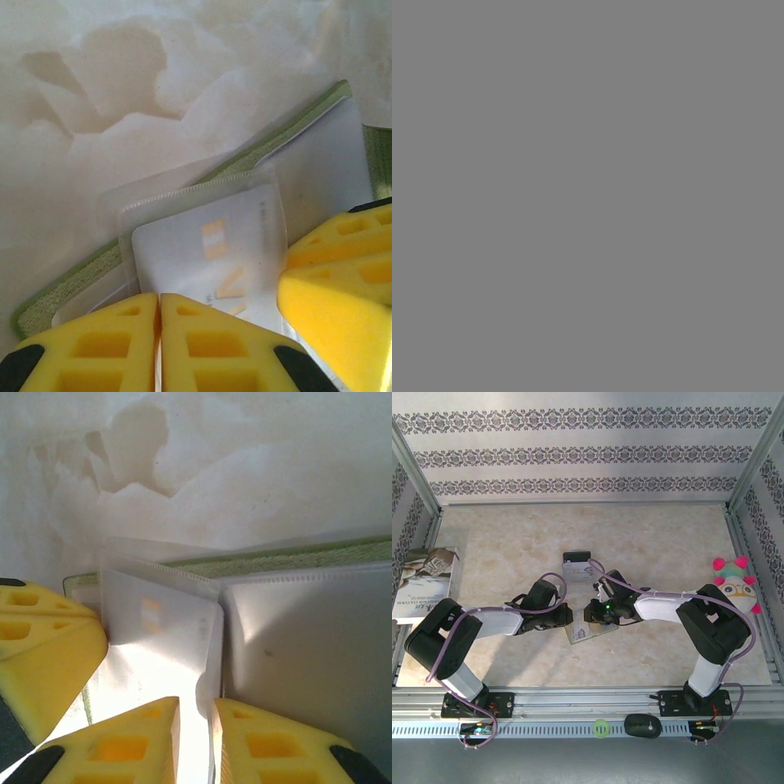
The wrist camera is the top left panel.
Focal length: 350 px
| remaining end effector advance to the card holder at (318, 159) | 66 mm. |
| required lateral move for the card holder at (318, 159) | Right. |
